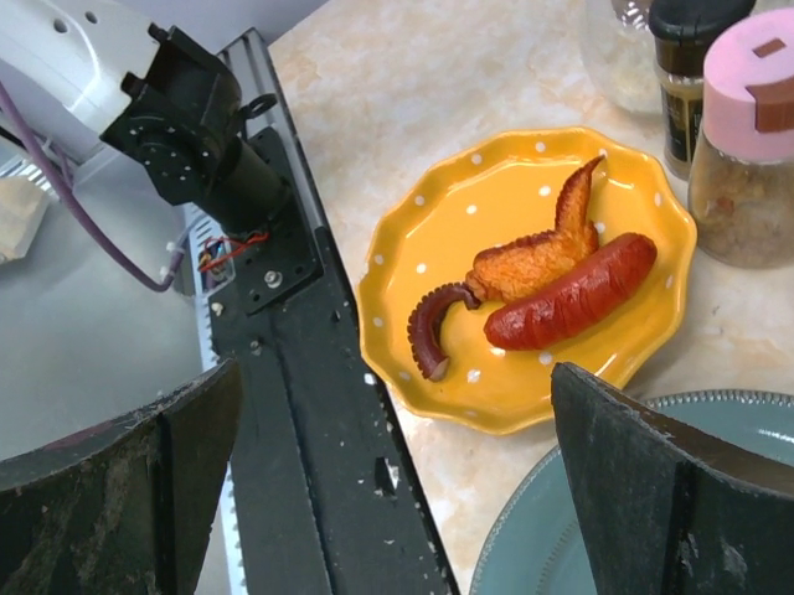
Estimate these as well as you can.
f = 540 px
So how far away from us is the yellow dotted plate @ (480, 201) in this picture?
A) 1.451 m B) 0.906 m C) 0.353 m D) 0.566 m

C

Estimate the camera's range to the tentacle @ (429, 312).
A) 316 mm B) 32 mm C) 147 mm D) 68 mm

A

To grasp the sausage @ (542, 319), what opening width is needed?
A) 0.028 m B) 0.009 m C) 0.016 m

A

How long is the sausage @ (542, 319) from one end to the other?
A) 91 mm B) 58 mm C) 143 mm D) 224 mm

A

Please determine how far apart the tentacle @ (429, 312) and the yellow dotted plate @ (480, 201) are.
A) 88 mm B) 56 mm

A

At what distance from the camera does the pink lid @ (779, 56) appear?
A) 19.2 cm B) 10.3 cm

A

